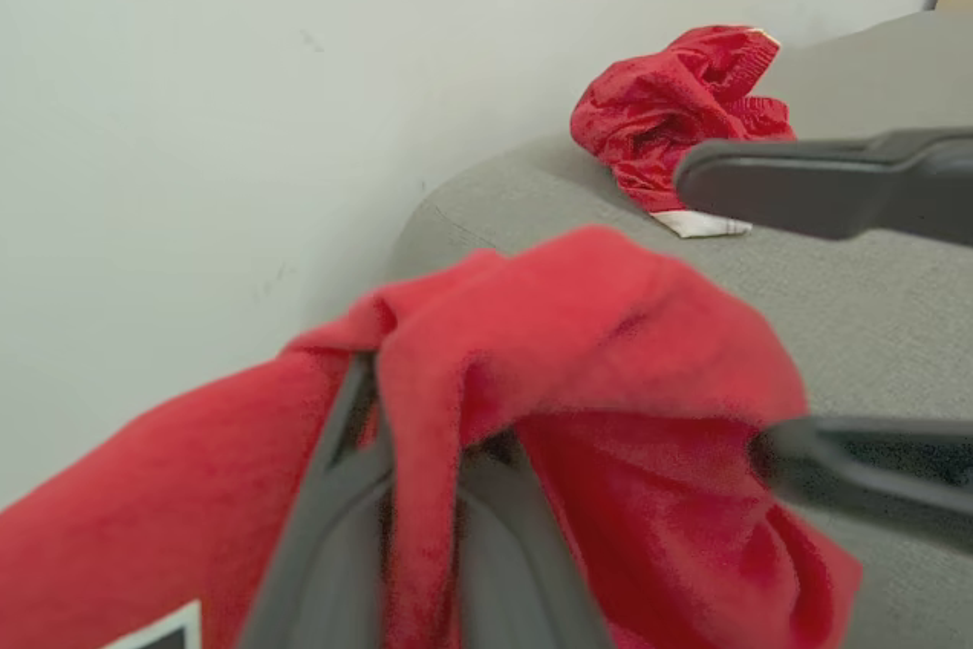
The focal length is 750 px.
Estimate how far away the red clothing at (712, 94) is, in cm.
52.1
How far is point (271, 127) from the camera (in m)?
0.672
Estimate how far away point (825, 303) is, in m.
0.462
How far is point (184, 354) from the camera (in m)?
0.719
